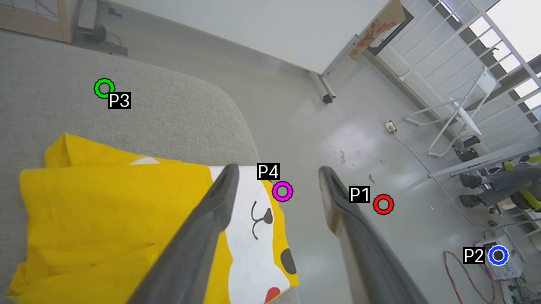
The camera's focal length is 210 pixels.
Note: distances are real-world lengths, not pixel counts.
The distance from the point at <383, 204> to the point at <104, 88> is 125 centimeters.
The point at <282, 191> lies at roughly 82 centimeters from the camera.
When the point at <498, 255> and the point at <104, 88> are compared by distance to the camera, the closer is the point at <104, 88>.
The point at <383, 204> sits 113 centimeters from the camera.
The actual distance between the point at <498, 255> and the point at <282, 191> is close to 153 centimeters.
